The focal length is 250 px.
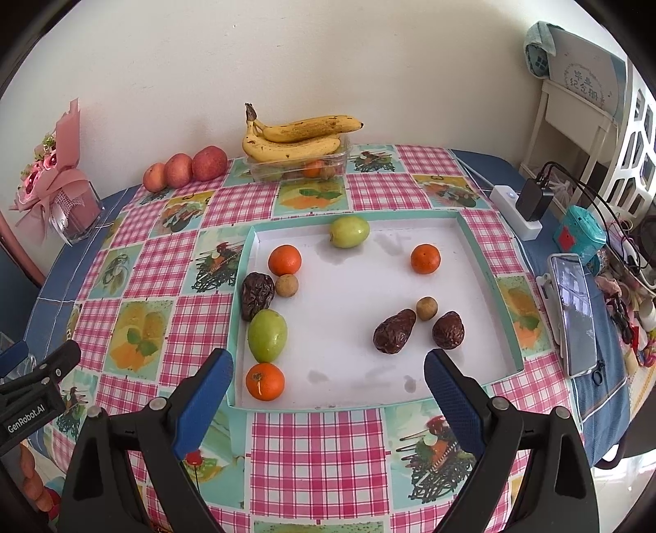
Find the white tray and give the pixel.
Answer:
[462,287]

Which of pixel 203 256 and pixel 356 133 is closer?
pixel 203 256

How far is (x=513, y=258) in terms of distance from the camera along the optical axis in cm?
29.9

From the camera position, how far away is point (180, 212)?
0.396 metres

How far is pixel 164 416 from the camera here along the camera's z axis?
0.060 metres

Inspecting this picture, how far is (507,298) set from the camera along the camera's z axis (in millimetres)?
263

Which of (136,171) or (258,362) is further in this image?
(136,171)

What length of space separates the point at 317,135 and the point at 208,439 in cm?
47.2

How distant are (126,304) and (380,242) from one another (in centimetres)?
38.6

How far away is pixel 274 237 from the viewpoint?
336 millimetres

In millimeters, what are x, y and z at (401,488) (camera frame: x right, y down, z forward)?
(65, 180, 157)

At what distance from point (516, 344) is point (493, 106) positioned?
0.555 m

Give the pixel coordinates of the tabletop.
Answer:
(320,451)

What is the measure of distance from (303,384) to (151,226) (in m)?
0.403

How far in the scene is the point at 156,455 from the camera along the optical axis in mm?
43

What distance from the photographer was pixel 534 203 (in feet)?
0.914

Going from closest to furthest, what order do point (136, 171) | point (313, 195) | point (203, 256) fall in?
1. point (203, 256)
2. point (313, 195)
3. point (136, 171)

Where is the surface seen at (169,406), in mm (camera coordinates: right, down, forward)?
(-53, 42, 65)

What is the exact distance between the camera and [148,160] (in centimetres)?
47.9
